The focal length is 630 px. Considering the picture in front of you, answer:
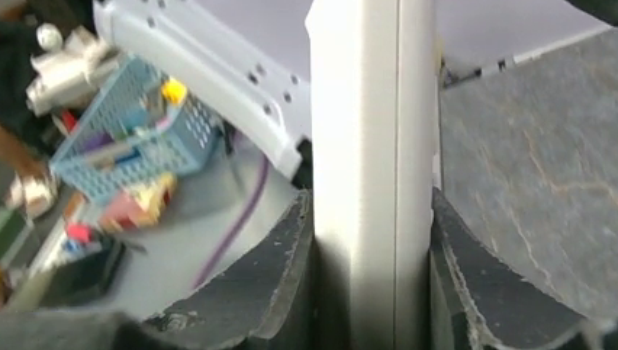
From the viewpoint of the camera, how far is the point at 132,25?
1.535ft

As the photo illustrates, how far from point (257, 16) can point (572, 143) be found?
1.343ft

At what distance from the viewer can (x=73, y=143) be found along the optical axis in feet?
2.98

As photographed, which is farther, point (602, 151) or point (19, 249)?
point (19, 249)

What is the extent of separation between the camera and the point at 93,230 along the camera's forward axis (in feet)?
2.80

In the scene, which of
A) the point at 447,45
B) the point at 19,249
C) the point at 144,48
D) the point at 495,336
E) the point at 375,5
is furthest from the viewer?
the point at 19,249

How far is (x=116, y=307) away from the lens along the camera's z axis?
731 millimetres

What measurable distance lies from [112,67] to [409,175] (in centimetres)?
121.3

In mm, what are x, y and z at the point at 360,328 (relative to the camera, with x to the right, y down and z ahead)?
(9, 25, 105)

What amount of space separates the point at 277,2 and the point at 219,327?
2.351ft

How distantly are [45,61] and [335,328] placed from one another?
4.578ft

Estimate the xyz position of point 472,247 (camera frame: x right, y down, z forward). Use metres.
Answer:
(0.027, 0.012, 0.104)

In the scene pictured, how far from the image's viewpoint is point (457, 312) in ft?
0.26

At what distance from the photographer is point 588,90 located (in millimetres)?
584

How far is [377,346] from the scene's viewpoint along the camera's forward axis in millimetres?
106

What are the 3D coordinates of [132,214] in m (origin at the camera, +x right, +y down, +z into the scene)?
(-0.218, 0.048, 0.821)

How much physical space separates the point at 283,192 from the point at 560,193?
319 mm

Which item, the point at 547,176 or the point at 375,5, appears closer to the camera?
the point at 375,5

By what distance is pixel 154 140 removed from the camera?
0.83 m

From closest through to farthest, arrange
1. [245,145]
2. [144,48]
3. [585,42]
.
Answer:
[144,48] → [585,42] → [245,145]

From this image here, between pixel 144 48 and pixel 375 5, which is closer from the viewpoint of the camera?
pixel 375 5

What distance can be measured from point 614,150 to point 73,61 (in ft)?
3.59

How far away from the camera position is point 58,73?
4.206 feet
